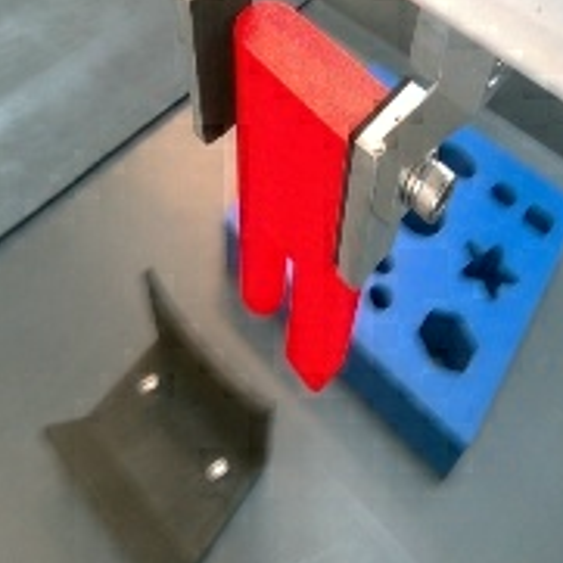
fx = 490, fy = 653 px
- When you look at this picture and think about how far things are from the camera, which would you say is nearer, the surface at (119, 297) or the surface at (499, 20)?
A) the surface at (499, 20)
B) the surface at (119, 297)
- A
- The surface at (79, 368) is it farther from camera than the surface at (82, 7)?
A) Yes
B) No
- B
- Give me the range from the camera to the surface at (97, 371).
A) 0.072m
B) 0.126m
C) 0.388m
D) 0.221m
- C
